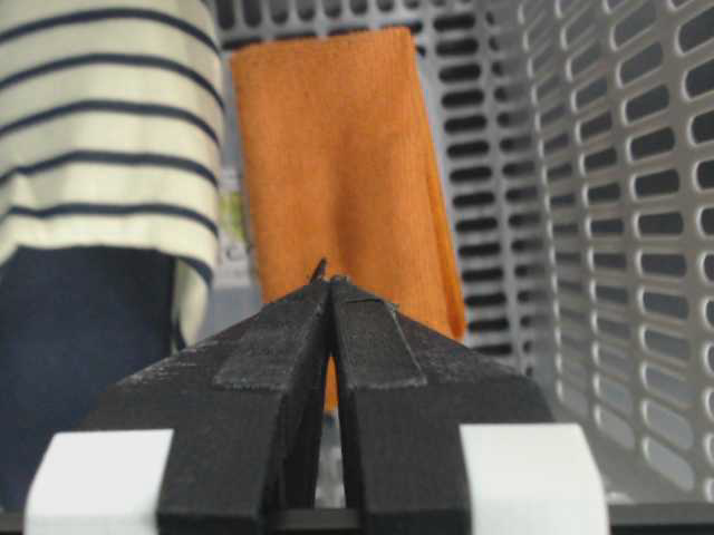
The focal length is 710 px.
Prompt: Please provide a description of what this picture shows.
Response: A black gripper with white sections is positioned over a grey perforated basket that holds a folded orange cloth, a cream fabric with dark stripes and a dark navy fabric.

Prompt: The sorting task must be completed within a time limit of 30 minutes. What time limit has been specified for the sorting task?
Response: 30 minutes

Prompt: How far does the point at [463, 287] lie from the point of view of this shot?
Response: Looks like 386 millimetres.

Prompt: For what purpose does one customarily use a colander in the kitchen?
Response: A colander is used to drain liquid from food such as pasta or washed vegetables.

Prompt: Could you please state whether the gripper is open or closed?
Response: The gripper appears to be closed, as its fingertips are together.

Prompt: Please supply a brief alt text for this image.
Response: Gripper above fabrics in a perforated basket

